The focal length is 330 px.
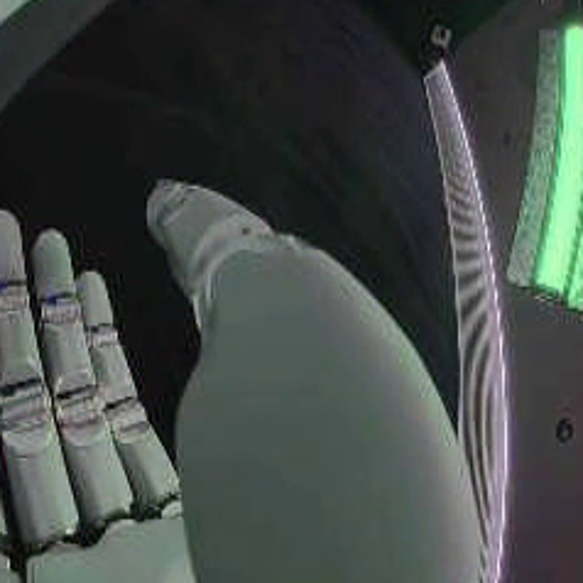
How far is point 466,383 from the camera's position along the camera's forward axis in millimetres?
1706

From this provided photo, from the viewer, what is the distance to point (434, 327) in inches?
62.77

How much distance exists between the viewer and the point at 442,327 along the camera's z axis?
1660mm

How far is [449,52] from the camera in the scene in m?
2.548
